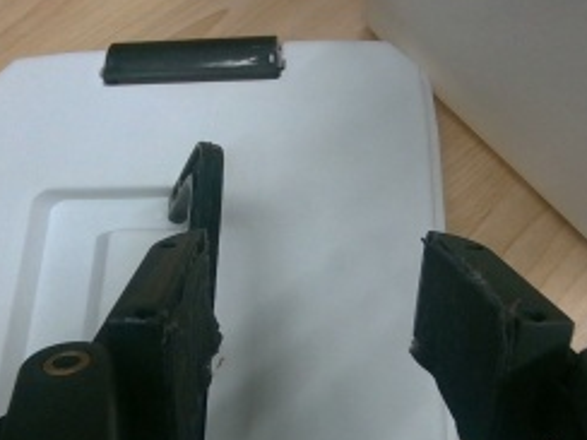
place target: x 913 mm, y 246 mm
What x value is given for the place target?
913 mm
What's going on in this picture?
Two dark gripper fingers are held open above a pale plastic lid that has a dark handle and a dark clip, with a wood-grain surface around it.
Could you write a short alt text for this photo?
A robot gripper's dark jaws reach over a white plastic lid with dark fittings.
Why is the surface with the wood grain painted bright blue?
It isn't blue; it's light brown.
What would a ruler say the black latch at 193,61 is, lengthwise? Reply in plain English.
At its longest, the black latch at 193,61 measures roughly 6.8 centimeters.
